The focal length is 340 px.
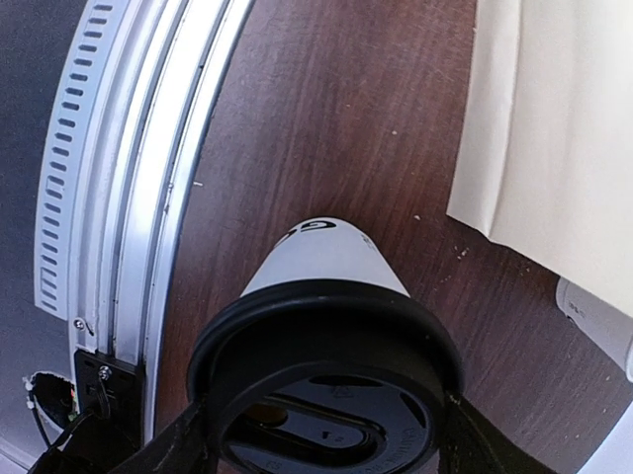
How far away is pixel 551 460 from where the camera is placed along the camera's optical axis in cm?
35.1

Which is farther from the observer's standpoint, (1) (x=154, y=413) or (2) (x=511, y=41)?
(1) (x=154, y=413)

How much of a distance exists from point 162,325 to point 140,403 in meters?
0.093

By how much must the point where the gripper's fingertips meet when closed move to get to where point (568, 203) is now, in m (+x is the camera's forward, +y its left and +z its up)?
(0.026, -0.105, 0.068)

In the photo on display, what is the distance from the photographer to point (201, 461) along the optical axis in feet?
0.239

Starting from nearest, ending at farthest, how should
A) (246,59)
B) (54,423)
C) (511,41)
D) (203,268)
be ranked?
(511,41) < (246,59) < (203,268) < (54,423)

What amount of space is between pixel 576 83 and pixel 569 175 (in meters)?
0.044

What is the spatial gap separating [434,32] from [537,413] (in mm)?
417

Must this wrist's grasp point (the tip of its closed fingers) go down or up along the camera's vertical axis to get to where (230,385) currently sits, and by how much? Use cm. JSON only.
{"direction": "up", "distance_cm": 1.8}

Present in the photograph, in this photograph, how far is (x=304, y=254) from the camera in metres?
0.124

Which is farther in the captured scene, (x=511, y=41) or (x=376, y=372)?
(x=511, y=41)

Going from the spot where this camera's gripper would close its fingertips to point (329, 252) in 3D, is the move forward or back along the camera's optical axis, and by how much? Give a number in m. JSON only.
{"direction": "forward", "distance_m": 0.031}

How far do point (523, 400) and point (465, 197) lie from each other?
0.859 ft

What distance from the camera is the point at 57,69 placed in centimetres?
17.5

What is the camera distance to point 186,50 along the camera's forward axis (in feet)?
0.614

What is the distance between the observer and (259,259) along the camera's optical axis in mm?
229

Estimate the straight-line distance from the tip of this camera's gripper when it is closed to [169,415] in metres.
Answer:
0.247

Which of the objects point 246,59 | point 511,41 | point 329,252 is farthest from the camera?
point 246,59

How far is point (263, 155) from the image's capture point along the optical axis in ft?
0.693

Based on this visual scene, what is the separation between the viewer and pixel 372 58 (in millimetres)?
201

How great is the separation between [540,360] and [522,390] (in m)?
0.039

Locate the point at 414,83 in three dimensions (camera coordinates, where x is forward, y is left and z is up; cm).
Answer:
(20.7, -6.4, 10.3)

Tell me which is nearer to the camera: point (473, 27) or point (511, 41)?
point (511, 41)

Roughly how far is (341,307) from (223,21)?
7.96 inches

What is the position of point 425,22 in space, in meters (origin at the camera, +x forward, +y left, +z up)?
(0.196, -0.073, 0.150)

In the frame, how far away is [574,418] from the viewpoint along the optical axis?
1.069ft

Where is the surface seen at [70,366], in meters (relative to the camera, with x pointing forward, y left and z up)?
(0.235, 0.233, -0.123)
